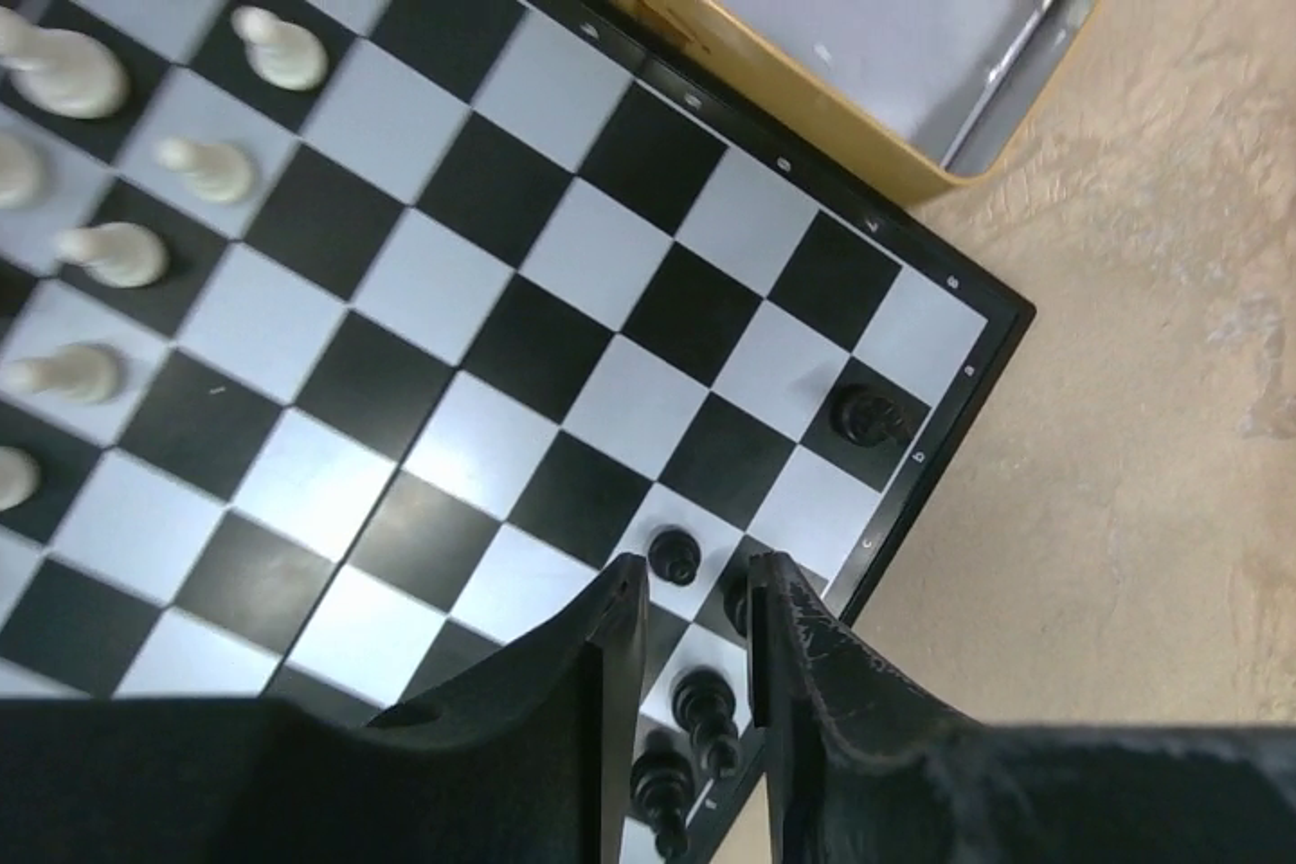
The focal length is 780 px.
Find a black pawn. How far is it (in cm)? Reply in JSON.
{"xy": [702, 693], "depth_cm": 23.1}
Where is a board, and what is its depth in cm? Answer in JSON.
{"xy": [492, 351], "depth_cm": 21.6}
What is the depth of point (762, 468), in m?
0.235
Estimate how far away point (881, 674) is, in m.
0.087
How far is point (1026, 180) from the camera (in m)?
0.259
